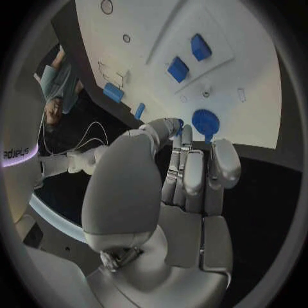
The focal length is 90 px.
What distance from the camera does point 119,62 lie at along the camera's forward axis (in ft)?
0.42

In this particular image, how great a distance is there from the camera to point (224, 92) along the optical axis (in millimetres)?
90

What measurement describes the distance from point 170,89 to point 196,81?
55mm

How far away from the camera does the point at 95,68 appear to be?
0.17 meters

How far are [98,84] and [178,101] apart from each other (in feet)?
1.04

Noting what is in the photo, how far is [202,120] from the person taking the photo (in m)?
0.15

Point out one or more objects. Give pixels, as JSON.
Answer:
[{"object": "board", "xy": [257, 77]}]

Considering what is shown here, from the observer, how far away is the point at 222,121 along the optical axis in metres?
0.14

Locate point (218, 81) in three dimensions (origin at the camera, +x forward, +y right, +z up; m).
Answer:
(0.083, 0.085, 0.079)

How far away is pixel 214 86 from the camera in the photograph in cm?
9.3

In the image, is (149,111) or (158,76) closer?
(158,76)

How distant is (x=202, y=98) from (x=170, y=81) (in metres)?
0.06

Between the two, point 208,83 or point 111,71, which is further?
point 111,71

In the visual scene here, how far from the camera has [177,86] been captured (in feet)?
0.44

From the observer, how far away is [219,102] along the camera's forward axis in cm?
10.9

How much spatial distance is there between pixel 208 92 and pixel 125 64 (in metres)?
0.15

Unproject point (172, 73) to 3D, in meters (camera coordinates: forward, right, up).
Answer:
(0.090, 0.022, 0.082)
